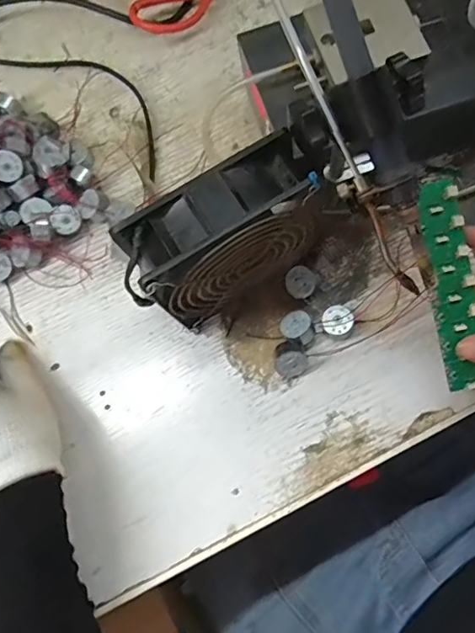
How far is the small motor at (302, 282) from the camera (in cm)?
38.6
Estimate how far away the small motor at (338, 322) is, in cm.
38.0
